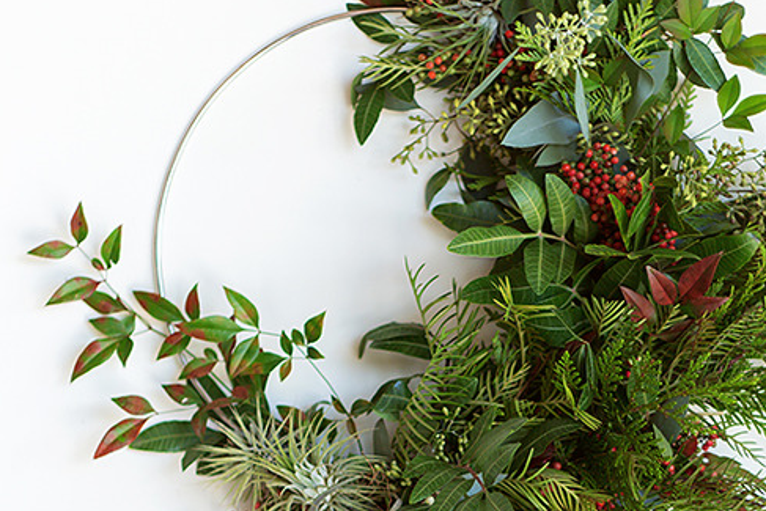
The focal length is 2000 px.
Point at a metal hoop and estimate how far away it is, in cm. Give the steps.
Pixel: (222, 88)
Edges: (153, 247), (389, 3)
Apparent span = √((389 − 153)² + (247 − 3)²) = 339 px
Physical span ≈ 19.9 cm
Distance from the camera = focal length × physical span / apparent span = 2000 × 19.9 / 339 = 117.4 cm
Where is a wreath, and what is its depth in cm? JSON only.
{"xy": [541, 316], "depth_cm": 111.7}
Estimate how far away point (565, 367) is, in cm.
111.2
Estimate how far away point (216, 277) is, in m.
1.186
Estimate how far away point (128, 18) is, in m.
1.182
